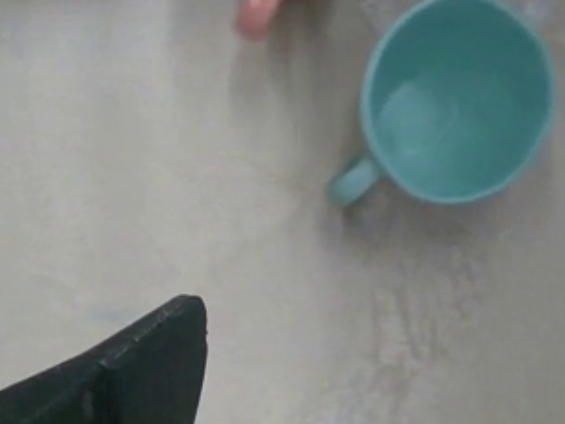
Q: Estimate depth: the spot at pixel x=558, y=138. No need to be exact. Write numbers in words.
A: Thirty-nine centimetres.
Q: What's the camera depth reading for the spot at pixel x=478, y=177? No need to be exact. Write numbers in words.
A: Thirty-three centimetres.
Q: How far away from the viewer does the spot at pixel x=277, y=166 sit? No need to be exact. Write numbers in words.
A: Thirty-five centimetres.
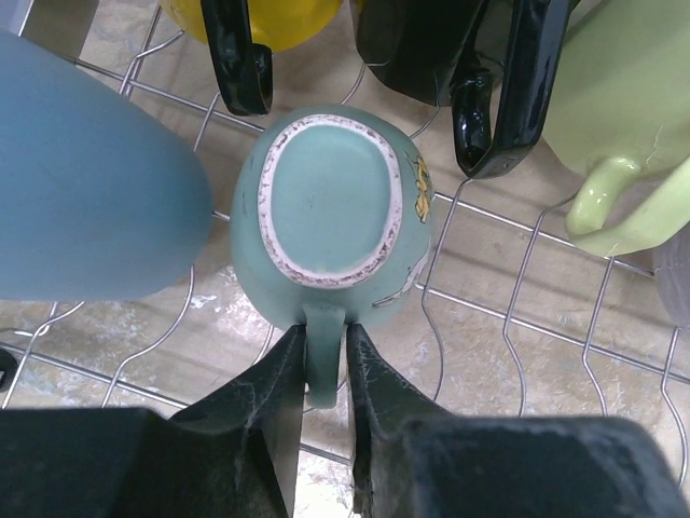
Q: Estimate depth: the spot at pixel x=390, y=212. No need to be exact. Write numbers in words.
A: Thirteen centimetres.
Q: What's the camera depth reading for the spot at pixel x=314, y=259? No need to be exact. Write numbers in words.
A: Twelve centimetres.
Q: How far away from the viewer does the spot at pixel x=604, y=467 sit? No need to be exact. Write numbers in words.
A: Three centimetres.
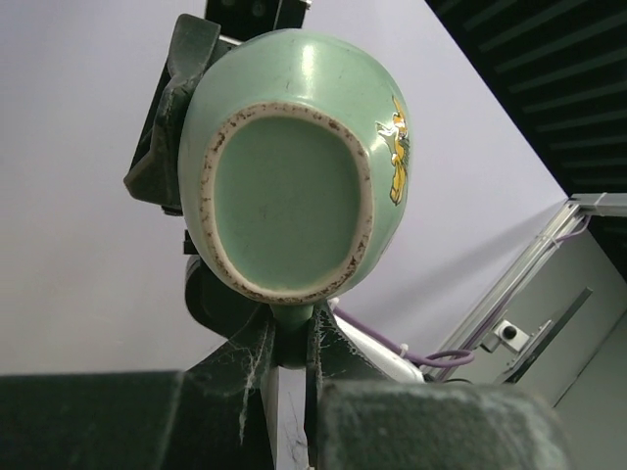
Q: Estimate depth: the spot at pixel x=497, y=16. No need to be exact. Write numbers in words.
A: One hundred ninety-three centimetres.
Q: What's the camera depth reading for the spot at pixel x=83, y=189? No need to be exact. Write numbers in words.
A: Fifty-five centimetres.
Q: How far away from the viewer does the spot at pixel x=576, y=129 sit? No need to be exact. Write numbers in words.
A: Two hundred twelve centimetres.
